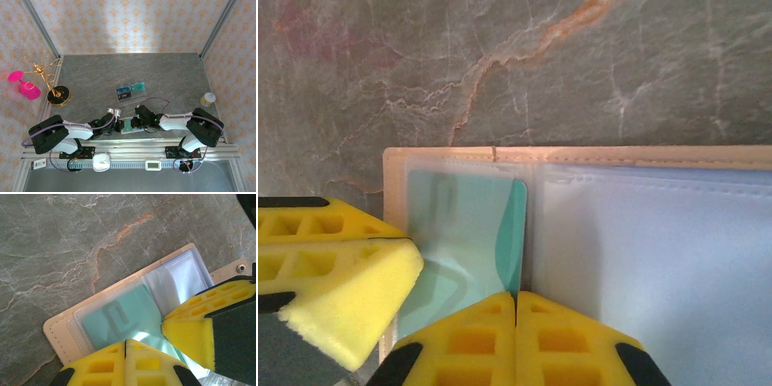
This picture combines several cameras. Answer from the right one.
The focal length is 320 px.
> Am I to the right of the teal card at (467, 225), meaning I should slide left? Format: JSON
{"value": true}
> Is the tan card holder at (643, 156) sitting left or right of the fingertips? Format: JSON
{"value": "right"}
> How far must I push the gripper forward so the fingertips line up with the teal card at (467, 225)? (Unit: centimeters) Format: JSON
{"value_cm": 2}
